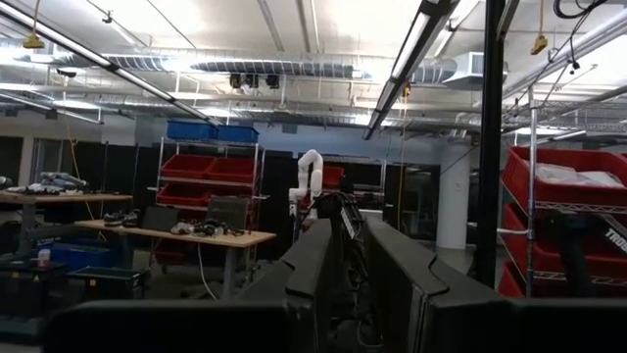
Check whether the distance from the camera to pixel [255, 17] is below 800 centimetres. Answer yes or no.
Yes
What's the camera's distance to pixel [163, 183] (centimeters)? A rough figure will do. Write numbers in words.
Three hundred fifty centimetres
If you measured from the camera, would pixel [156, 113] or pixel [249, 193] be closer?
Pixel [249, 193]
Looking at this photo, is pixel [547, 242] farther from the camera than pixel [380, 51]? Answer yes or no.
No
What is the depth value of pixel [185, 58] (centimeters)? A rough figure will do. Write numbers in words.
Three hundred sixty-eight centimetres
